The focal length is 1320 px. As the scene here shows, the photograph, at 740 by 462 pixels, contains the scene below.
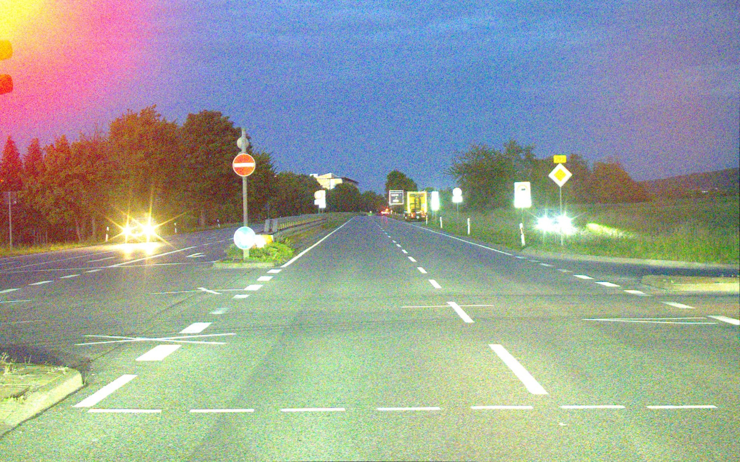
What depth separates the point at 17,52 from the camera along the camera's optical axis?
10.7m

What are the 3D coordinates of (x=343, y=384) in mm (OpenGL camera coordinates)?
(-208, -1384, -11668)

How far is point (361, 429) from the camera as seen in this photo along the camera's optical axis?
9.14 meters

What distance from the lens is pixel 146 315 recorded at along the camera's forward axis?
19025 mm

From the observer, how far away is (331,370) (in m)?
12.6

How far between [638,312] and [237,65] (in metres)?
17.6

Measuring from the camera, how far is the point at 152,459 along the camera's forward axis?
26.4 feet

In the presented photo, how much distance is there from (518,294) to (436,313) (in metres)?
4.86

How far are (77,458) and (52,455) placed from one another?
0.27 meters

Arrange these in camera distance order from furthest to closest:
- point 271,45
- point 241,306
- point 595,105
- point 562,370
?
point 595,105 → point 271,45 → point 241,306 → point 562,370

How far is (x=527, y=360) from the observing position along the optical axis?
13349mm

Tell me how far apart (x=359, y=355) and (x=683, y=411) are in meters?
4.53

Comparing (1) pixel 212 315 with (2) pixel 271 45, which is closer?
(1) pixel 212 315

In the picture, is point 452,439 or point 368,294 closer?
point 452,439

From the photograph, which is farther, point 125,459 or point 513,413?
point 513,413

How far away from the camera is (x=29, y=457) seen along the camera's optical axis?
8.22 meters

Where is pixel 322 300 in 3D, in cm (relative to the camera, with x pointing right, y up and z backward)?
(-77, -125, -2235)

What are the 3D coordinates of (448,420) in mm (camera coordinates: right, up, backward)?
(578, -1391, -9504)

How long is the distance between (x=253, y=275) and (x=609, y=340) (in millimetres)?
15034

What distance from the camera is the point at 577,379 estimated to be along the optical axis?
1193 cm

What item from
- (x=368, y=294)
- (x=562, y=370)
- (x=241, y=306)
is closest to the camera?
(x=562, y=370)

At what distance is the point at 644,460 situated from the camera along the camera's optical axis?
8095 mm

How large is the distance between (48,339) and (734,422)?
906 cm
